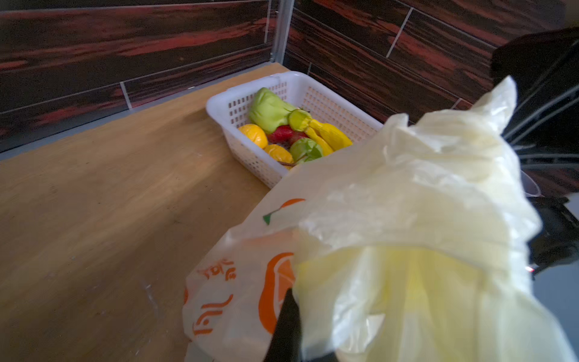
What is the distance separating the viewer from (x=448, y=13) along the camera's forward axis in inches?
18.61

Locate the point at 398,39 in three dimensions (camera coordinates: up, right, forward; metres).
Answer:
(0.364, 0.266, 0.544)

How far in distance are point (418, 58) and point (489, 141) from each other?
625 mm

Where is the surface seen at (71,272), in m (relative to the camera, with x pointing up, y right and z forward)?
(-0.096, -0.267, 0.238)

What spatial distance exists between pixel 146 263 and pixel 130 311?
5.1 centimetres

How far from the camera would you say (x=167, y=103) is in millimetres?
444

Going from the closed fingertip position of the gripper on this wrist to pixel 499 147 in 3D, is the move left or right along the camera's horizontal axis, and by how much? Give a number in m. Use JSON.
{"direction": "right", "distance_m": 0.061}

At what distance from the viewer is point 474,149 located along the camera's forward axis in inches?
2.40

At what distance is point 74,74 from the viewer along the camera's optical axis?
0.328 metres

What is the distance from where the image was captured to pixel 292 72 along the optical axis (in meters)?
0.454

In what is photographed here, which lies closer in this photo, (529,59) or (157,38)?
(529,59)

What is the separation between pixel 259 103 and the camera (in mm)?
354

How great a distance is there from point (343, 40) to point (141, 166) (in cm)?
61.4

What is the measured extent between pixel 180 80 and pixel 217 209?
348mm

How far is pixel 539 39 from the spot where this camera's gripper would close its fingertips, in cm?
20.6

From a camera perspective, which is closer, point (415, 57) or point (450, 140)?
point (450, 140)

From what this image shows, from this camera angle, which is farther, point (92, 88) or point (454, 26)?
point (454, 26)

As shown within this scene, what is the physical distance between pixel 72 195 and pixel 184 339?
0.249 meters

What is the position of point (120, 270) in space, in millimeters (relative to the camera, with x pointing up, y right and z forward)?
(-99, -222, 251)

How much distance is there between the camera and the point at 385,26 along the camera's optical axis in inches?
21.48

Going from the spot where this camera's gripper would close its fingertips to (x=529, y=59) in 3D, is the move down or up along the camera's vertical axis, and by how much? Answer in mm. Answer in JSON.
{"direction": "up", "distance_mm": 121}

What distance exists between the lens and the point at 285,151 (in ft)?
1.167

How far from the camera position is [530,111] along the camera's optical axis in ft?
0.334

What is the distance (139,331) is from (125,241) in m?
0.109

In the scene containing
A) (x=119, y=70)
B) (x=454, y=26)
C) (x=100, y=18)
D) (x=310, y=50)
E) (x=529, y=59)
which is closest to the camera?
(x=529, y=59)

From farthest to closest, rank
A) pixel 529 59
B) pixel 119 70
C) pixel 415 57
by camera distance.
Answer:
pixel 415 57
pixel 119 70
pixel 529 59

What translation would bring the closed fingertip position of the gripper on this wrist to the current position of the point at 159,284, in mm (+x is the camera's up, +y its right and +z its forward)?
(-66, -173, 159)
